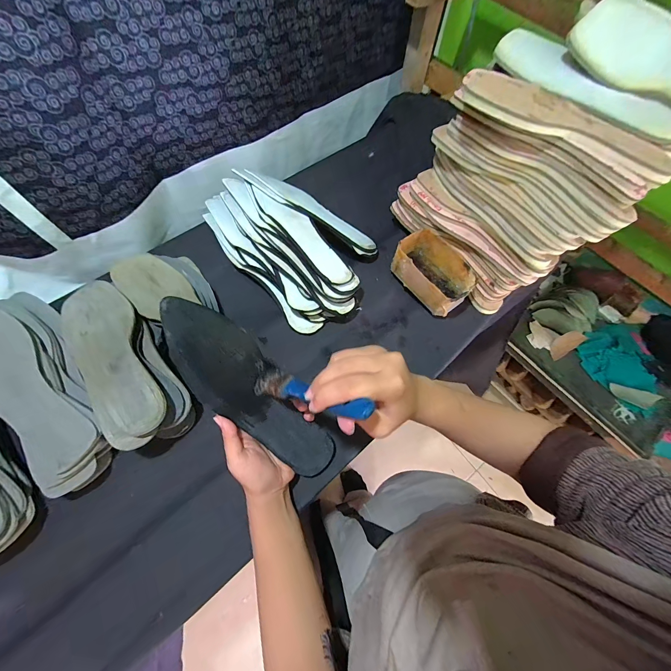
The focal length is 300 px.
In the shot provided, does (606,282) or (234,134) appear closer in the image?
(234,134)

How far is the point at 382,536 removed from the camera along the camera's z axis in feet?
1.228

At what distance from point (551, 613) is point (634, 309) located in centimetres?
100.7

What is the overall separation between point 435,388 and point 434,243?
0.277 metres

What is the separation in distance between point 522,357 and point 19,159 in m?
1.074

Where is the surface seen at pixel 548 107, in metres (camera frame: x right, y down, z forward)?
(0.241, -0.258, 0.338)

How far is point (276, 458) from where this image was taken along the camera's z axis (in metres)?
0.349

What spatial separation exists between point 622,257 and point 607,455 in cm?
54.4

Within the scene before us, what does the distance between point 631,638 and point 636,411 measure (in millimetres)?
790

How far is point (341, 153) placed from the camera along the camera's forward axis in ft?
2.169

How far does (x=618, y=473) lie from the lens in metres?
0.244

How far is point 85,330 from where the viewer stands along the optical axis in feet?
1.274

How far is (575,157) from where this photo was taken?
339mm

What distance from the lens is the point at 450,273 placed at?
19.35 inches

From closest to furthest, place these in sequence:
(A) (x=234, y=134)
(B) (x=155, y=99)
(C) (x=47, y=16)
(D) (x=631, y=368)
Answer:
(C) (x=47, y=16)
(B) (x=155, y=99)
(A) (x=234, y=134)
(D) (x=631, y=368)

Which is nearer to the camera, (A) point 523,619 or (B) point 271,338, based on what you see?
(A) point 523,619

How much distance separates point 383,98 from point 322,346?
32.72 inches

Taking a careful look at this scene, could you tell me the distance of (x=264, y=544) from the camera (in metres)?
0.314

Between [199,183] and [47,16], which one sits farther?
[199,183]

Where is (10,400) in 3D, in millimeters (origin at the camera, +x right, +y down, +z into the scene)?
(-382, 76, 351)

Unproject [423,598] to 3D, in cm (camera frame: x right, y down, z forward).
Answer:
(6.6, 19.6, 22.3)

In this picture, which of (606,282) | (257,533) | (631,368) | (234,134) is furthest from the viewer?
(606,282)

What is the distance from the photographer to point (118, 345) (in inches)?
14.71
